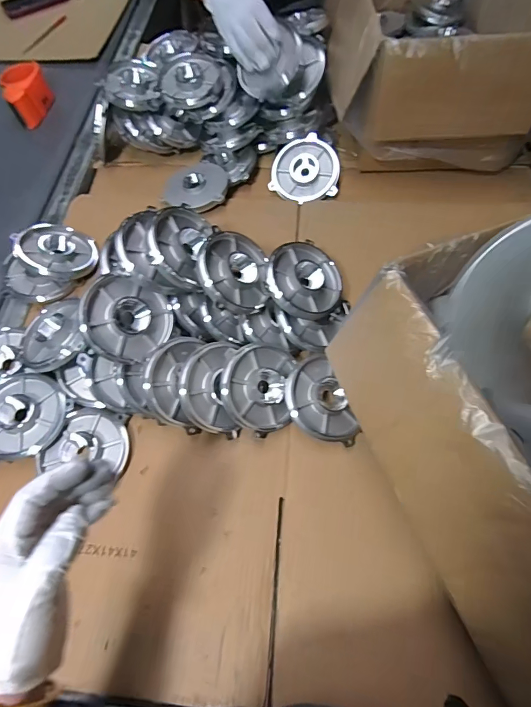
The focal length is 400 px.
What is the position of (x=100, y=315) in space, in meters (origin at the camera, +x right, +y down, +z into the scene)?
(-0.196, -0.046, 0.475)

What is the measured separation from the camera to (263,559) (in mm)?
458

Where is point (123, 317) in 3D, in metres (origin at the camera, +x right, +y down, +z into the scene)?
(-0.173, -0.044, 0.488)

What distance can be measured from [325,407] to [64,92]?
0.966m

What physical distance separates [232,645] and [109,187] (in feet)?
2.487

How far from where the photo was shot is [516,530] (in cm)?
28.8

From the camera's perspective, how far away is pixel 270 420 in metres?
0.516

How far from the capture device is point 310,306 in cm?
54.3

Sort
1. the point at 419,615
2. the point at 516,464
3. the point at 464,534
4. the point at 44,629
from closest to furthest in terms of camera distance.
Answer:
the point at 44,629, the point at 516,464, the point at 464,534, the point at 419,615

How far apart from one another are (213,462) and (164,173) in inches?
23.03

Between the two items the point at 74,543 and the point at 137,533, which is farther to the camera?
the point at 137,533

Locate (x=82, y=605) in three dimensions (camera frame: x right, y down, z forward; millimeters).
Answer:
(-201, 277, 442)

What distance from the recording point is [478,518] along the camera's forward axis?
31.3 cm

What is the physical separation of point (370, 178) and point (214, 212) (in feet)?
1.041

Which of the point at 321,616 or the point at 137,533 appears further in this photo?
the point at 137,533

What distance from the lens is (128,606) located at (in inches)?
17.32

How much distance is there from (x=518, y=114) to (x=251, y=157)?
1.450 ft

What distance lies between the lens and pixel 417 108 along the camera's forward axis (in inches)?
24.12

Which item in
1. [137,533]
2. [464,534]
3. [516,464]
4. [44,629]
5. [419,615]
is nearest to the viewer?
[44,629]

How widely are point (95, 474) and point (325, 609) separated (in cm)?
29.4

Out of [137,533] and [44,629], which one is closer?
[44,629]

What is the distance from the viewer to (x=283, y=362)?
1.740 feet

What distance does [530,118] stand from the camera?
62.5 centimetres
